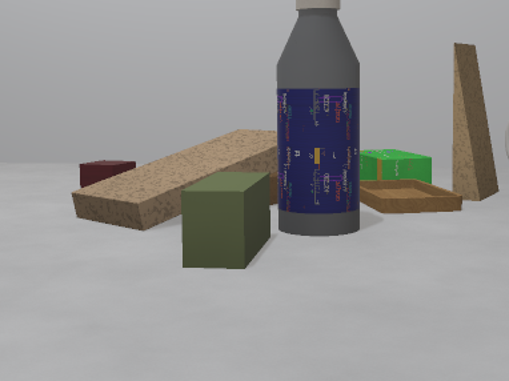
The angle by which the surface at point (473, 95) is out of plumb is 10°.
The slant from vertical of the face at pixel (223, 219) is 0°.
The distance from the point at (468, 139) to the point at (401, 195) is 7.2 cm.
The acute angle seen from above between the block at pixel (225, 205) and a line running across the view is 80°.
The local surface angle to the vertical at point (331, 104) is 0°.
